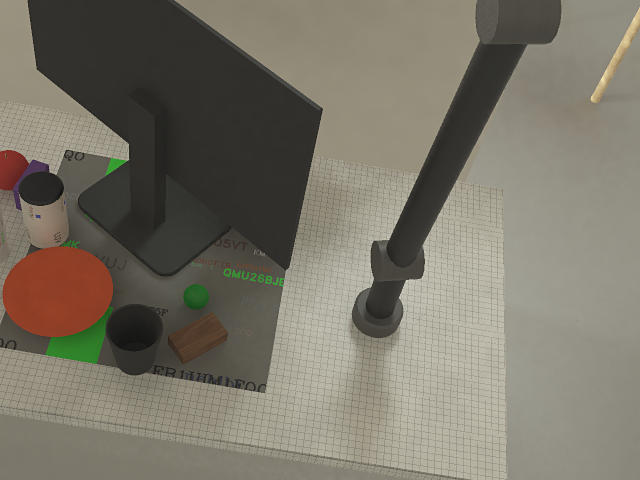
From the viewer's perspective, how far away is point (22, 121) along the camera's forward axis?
1.632 metres

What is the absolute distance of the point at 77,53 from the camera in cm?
140.9

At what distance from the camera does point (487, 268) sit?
1593 millimetres

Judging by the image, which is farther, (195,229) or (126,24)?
(195,229)

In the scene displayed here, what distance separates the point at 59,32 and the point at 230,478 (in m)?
1.093

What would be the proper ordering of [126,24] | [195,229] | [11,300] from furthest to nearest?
[195,229], [11,300], [126,24]

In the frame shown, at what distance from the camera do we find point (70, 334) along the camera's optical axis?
54.72 inches

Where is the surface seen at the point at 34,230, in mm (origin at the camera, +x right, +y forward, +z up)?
(-441, 1445, 15)

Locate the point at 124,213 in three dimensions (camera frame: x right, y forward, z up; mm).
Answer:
(-321, 1537, 44)

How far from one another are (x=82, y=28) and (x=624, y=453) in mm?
1628

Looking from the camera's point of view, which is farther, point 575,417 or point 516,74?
point 516,74

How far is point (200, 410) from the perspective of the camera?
1.366 metres

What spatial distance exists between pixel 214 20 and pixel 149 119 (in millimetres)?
550

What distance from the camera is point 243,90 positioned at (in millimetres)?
1178

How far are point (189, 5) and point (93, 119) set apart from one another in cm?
30.8

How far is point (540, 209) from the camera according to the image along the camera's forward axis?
8.763ft

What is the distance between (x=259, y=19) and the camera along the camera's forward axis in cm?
179.7

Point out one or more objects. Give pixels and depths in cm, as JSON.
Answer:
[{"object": "cup", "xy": [134, 336], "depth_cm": 139.9}, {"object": "ball", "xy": [196, 296], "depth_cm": 143.3}]
